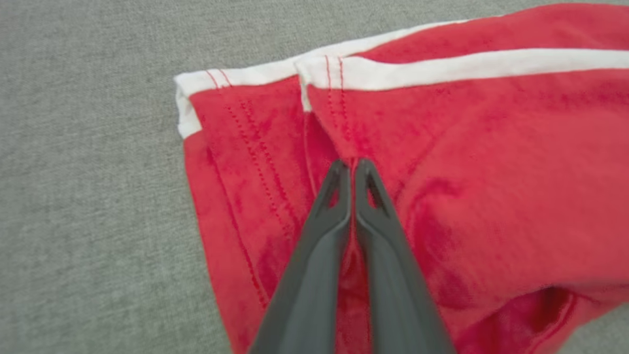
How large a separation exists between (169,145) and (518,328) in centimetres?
13.4

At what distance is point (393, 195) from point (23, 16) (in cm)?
19.1

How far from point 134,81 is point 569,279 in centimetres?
17.2

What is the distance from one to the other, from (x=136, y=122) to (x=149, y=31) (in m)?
0.05

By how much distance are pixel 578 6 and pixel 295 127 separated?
0.544 ft

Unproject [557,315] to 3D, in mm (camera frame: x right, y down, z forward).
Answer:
(78, 45, 97)

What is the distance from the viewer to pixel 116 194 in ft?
0.38

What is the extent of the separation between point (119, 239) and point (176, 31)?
0.319 ft

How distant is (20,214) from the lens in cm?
11.0

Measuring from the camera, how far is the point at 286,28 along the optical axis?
15.3 centimetres

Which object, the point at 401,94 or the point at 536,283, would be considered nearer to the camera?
the point at 536,283

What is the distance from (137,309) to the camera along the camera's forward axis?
3.95 inches

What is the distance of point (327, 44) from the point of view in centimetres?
14.9

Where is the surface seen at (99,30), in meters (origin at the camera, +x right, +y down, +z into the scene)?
(-0.099, -0.068, 0.148)

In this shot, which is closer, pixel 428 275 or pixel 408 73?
pixel 428 275

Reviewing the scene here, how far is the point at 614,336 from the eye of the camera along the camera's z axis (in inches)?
4.07

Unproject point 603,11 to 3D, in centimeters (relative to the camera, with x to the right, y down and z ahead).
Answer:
(15.5, -8.9, 14.8)

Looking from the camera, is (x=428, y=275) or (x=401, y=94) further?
(x=401, y=94)

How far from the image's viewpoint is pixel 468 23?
0.467 ft

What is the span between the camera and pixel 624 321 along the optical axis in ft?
0.34

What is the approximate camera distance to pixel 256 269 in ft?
0.33
